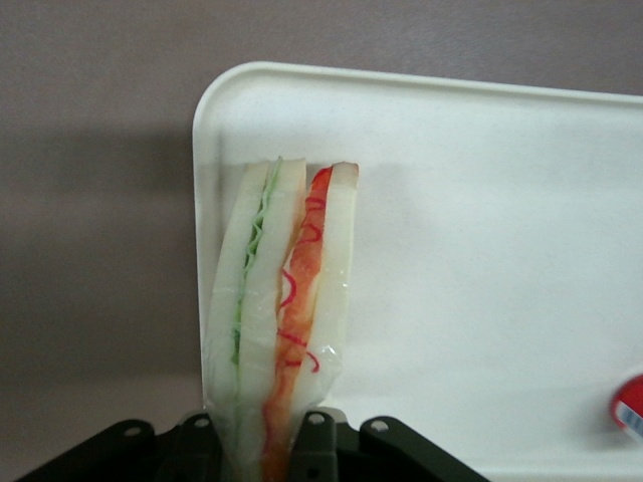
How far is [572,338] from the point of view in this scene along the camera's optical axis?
0.821 feet

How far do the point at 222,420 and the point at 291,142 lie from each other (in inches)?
5.32

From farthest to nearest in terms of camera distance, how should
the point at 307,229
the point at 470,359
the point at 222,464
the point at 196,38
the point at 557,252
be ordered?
the point at 470,359 > the point at 557,252 > the point at 196,38 > the point at 307,229 > the point at 222,464

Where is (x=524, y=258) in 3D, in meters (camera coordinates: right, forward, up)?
(0.118, 0.229, -0.007)

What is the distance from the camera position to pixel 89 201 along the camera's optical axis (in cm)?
20.5

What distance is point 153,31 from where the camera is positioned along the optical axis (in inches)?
7.11

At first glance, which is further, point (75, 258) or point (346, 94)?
point (75, 258)

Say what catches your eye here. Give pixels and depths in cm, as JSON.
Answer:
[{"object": "sandwich", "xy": [281, 300], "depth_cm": 12.9}]

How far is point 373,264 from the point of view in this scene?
223 mm

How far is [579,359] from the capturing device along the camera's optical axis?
0.256 m

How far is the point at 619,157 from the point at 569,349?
0.124m

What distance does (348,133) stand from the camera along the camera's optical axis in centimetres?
19.9

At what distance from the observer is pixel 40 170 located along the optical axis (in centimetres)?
19.8

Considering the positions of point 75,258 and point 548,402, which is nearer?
point 75,258

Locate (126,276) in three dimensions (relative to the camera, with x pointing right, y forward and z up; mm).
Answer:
(-112, 220, -17)

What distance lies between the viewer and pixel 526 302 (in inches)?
9.42

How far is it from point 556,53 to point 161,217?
0.221 meters

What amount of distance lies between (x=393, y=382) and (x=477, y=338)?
0.060 meters
